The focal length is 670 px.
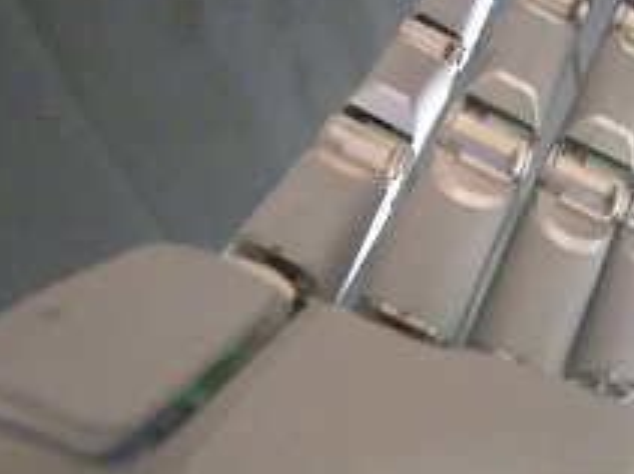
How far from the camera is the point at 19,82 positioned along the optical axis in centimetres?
54.4

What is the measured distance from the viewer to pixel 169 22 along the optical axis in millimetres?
534

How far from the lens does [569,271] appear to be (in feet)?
0.33

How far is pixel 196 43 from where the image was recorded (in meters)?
0.54

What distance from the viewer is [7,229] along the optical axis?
592 mm

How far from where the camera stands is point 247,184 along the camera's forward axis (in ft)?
1.96

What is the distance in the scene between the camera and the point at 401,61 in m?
0.12

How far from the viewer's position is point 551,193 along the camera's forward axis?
106mm

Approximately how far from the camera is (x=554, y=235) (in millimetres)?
103

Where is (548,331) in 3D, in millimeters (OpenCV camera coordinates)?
(35, 14, 99)
